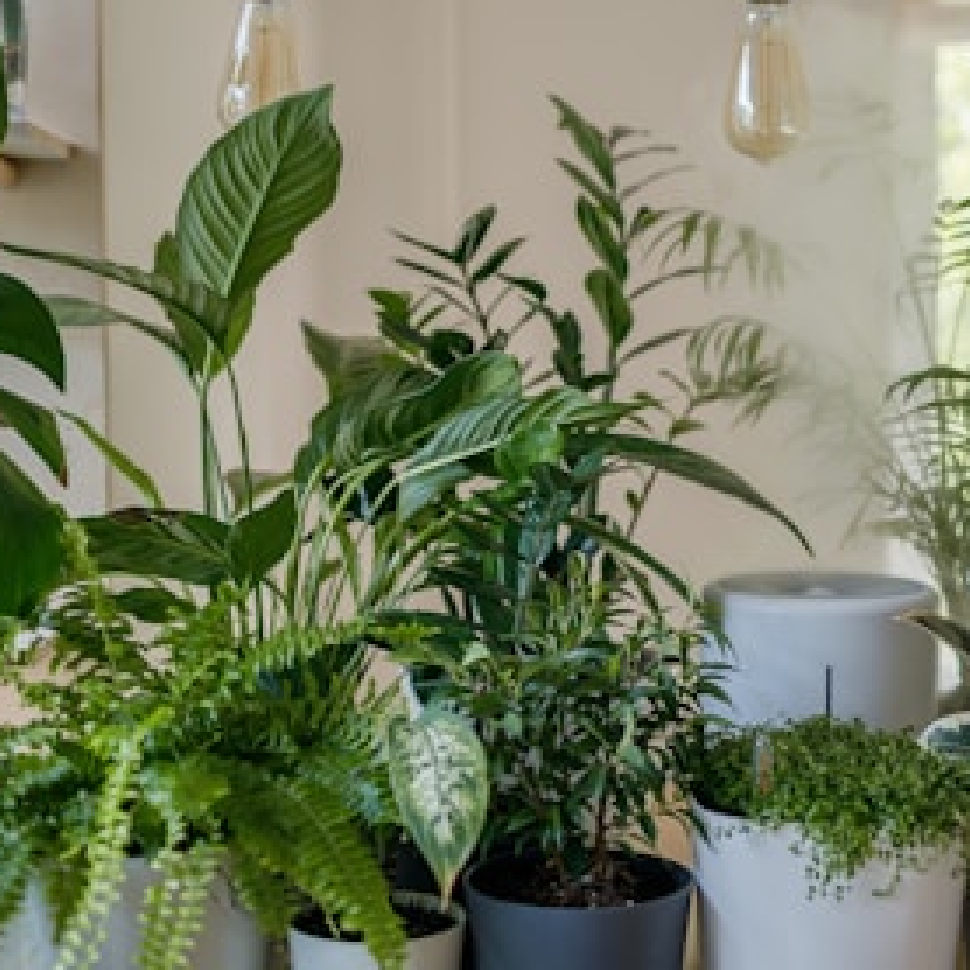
Q: How distant is the edison bulb at (768,85) from pixel (558,670)? I need it in centimetres.
A: About 61 centimetres, straight-line.
Q: What's the depth to the edison bulb at (768,85)? I need it in centimetres.
A: Approximately 209 centimetres.
Q: Find the distance between pixel (264,709) and the camera. I need it in centimetres.
A: That's 166 centimetres.
Q: How far is pixel (768,814) from me, looking through this camera? I need it in centimetres.
A: It's 165 centimetres away.
Q: depth of pixel (313,737)
I need it in centimetres.
A: The depth is 167 centimetres.
